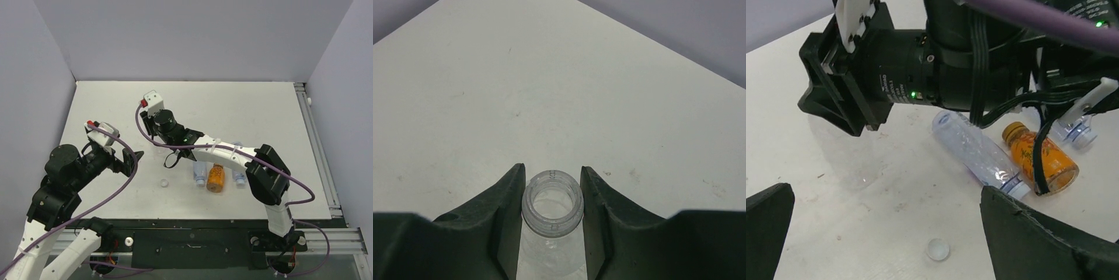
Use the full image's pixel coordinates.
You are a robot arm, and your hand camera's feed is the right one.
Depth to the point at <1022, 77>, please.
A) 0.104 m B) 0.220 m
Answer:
B
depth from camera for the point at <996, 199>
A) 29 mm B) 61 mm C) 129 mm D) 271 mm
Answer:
C
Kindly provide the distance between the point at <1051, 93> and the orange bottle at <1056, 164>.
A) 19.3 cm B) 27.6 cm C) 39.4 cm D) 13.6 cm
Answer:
B
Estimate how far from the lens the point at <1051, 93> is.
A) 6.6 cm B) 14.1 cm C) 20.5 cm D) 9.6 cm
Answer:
C
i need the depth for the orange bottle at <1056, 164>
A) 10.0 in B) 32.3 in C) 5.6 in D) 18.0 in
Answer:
D
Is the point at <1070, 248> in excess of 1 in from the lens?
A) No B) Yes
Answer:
B
